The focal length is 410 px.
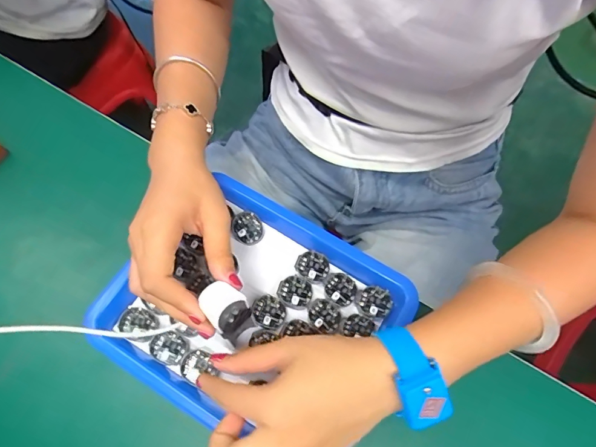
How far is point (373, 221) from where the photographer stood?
492 mm

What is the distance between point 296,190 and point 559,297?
0.294m

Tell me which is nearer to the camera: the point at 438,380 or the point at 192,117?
the point at 438,380

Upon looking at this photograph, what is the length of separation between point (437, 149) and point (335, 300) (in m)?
0.191

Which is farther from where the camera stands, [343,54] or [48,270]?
[48,270]

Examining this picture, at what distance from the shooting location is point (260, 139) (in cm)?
51.5

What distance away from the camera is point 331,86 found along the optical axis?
38.8 centimetres

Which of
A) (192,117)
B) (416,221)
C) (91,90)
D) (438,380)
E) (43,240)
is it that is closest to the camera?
(438,380)

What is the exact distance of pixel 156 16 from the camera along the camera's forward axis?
37.2 centimetres

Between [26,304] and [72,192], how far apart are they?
0.112 metres

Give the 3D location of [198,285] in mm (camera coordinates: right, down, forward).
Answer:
(-83, 52, 338)

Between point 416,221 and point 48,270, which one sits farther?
point 416,221

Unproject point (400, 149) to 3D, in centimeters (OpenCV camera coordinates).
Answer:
(10.1, -7.3, 40.7)

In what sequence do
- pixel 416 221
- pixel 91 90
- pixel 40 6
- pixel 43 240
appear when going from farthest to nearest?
pixel 91 90
pixel 40 6
pixel 416 221
pixel 43 240

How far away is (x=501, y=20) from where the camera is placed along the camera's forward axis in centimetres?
22.7

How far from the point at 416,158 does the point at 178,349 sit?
285mm

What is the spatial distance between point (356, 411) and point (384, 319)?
106 mm

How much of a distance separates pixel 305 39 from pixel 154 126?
14.3 cm

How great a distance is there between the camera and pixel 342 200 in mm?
488

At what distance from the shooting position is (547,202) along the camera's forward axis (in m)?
1.383

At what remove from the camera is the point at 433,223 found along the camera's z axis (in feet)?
1.535

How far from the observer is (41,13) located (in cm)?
58.7

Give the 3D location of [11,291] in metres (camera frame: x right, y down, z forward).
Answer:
(-0.242, 0.058, 0.340)
